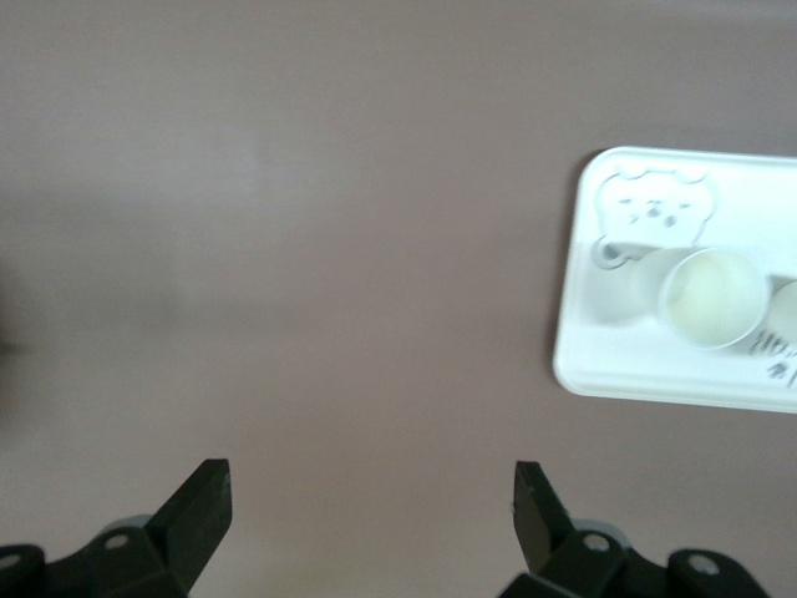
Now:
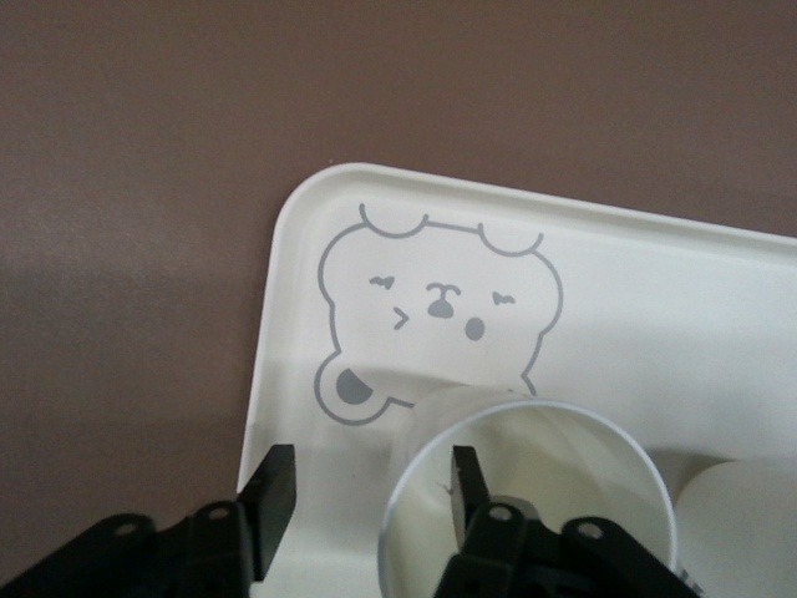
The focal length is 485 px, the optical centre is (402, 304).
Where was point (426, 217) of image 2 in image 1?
[648, 168]
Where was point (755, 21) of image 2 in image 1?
out of view
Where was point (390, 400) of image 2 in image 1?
[628, 258]
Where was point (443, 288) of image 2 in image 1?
[655, 202]
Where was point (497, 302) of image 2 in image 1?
[681, 207]
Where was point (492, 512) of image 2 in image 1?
on the gripper
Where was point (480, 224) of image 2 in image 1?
[675, 170]
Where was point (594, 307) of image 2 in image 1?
[733, 206]
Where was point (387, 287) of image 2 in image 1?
[627, 204]
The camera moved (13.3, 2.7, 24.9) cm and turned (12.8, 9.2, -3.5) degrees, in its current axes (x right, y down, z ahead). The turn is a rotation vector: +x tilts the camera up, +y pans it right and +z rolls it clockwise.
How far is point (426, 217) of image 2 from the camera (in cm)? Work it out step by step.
Match in image 1: (648, 168)
Lens distortion: small
Corrected for the turn = (648, 168) rotated by (-12.8, -9.2, 3.5) degrees = (554, 296)
Parallax in x = 554 − 426 = 128 px
Pixels from centre = 554 − 402 = 152 px
Depth = (focal length × move right − pixels from centre × move ahead) ÷ parallax = (485 × 13.3 − 152 × 24.9) ÷ 128 = (6450.5 − 3784.8) ÷ 128 = 2665.7 ÷ 128 = 20.8 cm
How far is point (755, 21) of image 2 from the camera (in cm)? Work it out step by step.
Match in image 1: out of view, so can't triangulate
Depth ≈ 21.8 cm
